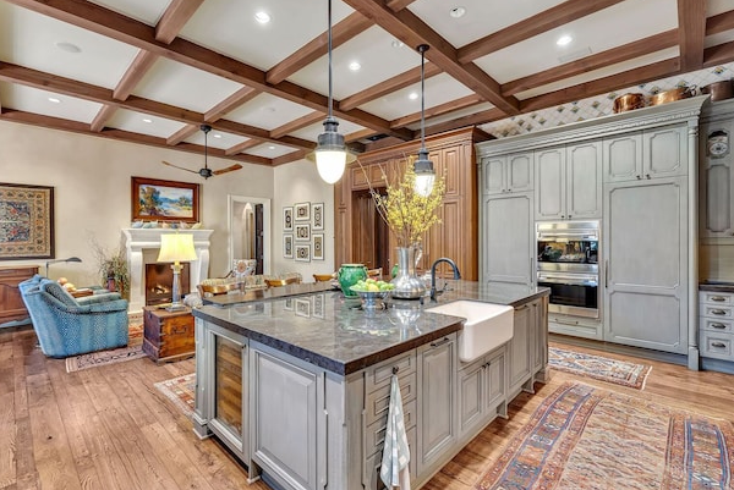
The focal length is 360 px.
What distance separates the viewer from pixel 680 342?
3562 mm

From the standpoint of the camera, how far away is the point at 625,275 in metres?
3.87

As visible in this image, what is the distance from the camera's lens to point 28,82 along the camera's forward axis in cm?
376

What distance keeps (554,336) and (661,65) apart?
317cm

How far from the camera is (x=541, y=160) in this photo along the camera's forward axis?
14.5ft

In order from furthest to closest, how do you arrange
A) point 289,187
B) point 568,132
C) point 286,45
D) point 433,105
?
point 289,187
point 433,105
point 568,132
point 286,45

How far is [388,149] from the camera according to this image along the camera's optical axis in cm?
566

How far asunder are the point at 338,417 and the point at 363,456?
23 centimetres

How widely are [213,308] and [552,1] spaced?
131 inches

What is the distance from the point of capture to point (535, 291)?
120 inches

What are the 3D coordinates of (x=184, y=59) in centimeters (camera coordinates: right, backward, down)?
(-169, -325, -171)

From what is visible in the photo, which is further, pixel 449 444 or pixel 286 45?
pixel 286 45

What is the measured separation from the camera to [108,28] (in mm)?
2753

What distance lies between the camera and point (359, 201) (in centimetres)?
631

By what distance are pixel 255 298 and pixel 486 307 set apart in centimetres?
166

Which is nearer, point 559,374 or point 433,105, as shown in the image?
point 559,374

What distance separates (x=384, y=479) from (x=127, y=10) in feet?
12.0

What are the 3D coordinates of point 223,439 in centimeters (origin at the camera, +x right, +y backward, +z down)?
(-84, -207, 114)

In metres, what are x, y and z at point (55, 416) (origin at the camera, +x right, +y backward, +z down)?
(-2.27, -2.55, 1.25)

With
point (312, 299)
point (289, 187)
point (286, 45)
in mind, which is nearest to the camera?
point (312, 299)

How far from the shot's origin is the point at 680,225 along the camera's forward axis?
139 inches

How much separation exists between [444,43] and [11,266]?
20.7 feet
